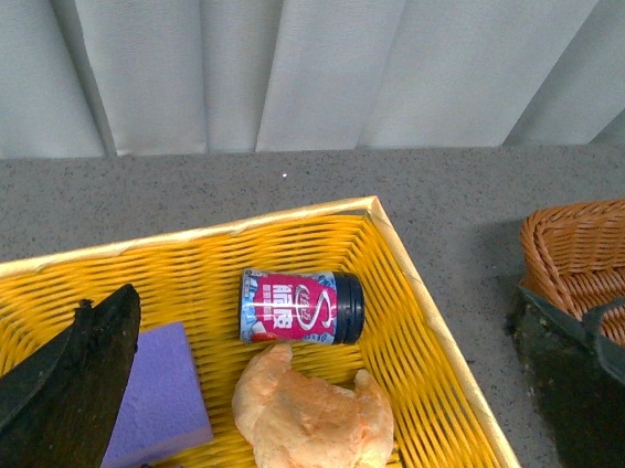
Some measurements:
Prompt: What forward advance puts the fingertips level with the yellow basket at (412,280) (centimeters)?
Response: 14.8 cm or so.

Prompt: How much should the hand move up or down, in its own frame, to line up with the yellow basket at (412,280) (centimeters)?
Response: It's 10.9 cm down in the gripper's frame.

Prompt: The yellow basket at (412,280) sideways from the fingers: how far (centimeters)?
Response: Something like 7.6 cm to the right.

